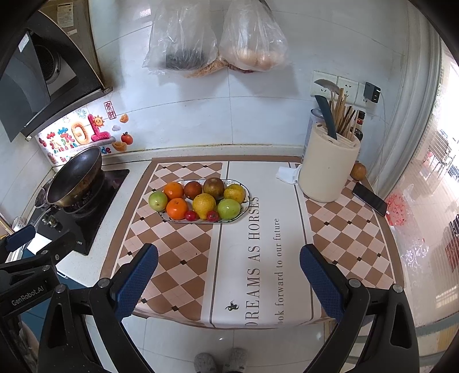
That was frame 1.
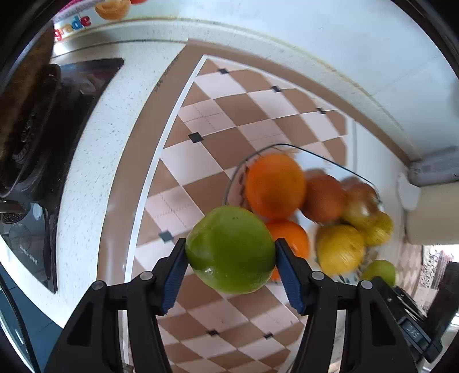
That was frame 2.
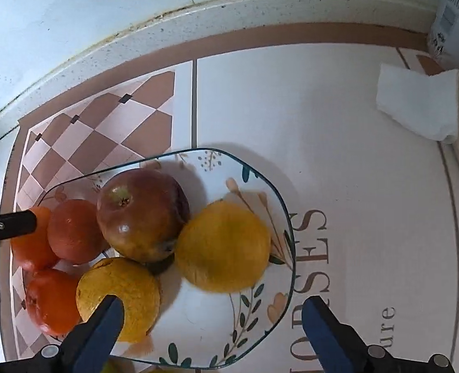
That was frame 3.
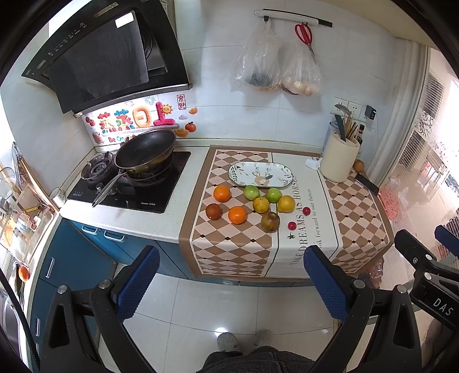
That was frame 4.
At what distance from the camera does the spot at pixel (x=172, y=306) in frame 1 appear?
33.1 centimetres
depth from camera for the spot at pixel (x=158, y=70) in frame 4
55.6 centimetres
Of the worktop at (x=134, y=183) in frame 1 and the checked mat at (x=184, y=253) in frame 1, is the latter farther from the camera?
No
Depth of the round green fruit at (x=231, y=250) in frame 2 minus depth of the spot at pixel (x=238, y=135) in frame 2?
-12.3 centimetres
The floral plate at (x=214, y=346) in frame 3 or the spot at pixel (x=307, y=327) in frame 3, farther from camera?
The floral plate at (x=214, y=346) in frame 3
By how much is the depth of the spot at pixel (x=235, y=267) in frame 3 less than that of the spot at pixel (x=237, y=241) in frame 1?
30.8 centimetres
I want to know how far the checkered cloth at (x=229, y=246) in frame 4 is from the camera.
55.0 centimetres
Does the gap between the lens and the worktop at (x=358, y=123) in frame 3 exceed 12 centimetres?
Yes
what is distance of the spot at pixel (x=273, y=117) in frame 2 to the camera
22.0 centimetres
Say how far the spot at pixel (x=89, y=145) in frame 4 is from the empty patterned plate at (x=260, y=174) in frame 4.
120.0 centimetres
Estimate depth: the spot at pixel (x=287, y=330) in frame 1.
81.2 centimetres
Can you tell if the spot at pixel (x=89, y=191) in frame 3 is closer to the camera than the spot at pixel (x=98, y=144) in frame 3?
Yes
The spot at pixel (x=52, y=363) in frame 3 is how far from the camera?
5.1 centimetres
